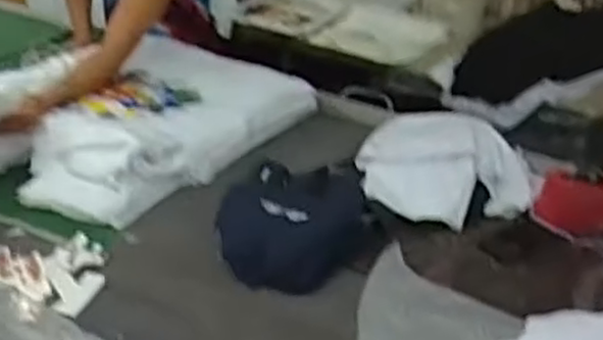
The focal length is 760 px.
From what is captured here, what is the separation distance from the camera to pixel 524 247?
1579mm

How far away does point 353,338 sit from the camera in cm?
112.2

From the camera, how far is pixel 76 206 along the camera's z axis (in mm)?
1402

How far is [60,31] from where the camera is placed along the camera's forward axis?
2360 millimetres

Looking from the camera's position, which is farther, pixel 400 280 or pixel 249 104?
pixel 249 104

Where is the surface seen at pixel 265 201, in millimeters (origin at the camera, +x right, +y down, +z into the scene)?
(-66, 58, 1399)

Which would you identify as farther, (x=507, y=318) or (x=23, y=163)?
(x=23, y=163)

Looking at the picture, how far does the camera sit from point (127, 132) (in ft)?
4.954

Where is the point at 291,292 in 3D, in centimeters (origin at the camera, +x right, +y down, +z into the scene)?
(-1.8, 21.2, 131.9)

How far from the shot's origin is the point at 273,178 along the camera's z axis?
1.588 meters

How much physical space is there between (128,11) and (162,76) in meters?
0.179

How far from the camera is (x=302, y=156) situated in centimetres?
175.7

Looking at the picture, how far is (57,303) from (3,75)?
773 millimetres

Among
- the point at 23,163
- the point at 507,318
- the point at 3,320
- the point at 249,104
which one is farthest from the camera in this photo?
the point at 249,104

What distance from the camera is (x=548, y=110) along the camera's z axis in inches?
107.39

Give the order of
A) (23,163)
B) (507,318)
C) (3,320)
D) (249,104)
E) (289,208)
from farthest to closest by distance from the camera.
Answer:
(249,104), (23,163), (289,208), (507,318), (3,320)

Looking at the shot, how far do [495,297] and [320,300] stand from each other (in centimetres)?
34.4

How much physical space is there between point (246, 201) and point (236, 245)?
0.086m

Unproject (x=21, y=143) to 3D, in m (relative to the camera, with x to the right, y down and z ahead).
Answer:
(-0.571, -0.054, 1.560)

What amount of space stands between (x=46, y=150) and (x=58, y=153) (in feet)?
0.107

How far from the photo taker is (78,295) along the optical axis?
4.053 feet

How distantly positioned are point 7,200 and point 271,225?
56.8 cm

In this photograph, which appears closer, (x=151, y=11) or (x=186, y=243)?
(x=186, y=243)
